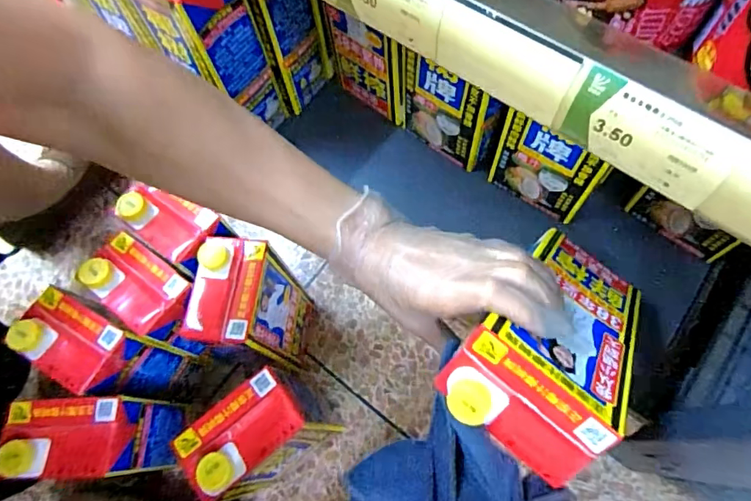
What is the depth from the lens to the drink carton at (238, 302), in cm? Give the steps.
Opposite edges: (192, 284), (312, 311)
Real span across the view ~ 12.8 cm
Apparent span = sqrt((312 - 192)**2 + (311 - 284)**2) = 123 px
Focal length ~ 480 px
Distance = focal length * real span / apparent span = 480 * 12.8 / 123 = 50.0 cm
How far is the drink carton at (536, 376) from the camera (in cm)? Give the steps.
Opposite edges: (625, 281), (500, 447)
Real span across the view ~ 14.4 cm
Apparent span = sqrt((625 - 500)**2 + (447 - 281)**2) = 208 px
Distance = focal length * real span / apparent span = 480 * 14.4 / 208 = 33.2 cm
